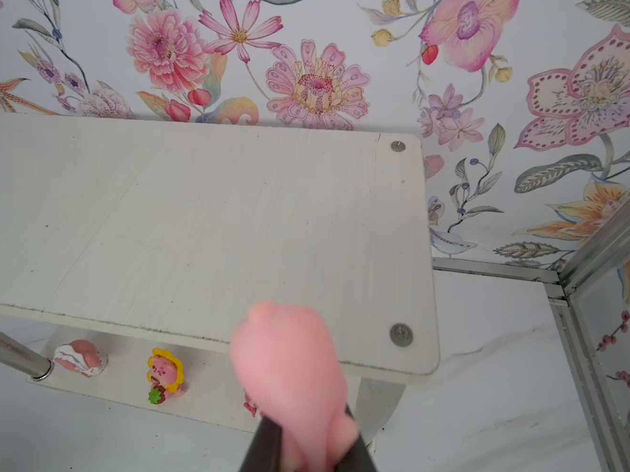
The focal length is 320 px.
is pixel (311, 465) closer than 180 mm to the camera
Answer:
Yes
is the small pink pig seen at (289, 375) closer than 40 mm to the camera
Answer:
No
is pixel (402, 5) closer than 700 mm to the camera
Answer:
Yes
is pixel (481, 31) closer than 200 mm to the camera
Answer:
No
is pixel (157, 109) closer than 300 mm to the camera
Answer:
No
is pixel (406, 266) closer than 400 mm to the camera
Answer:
Yes
